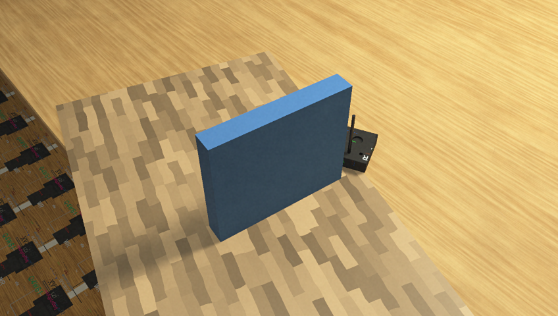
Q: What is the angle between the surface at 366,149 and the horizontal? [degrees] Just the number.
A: 0
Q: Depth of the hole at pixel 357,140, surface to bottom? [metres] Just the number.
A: 0.004
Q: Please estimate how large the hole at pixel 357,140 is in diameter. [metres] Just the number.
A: 0.016
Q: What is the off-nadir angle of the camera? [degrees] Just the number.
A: 44
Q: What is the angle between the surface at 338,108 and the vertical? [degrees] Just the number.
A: 0
